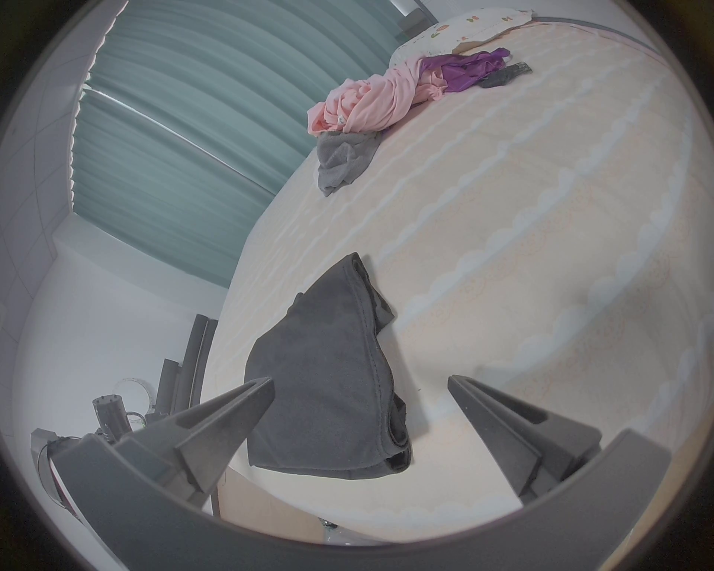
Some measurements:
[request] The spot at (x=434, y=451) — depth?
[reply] 3.8 inches from the camera.
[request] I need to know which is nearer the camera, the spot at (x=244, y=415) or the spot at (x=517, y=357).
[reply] The closer one is the spot at (x=244, y=415).
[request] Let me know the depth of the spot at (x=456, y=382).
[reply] Around 3.2 inches.
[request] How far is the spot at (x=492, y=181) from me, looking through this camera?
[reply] 5.6 inches or so.
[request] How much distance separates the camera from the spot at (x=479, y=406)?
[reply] It's roughly 2.4 inches from the lens.
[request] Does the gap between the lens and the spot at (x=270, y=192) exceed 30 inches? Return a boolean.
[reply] True
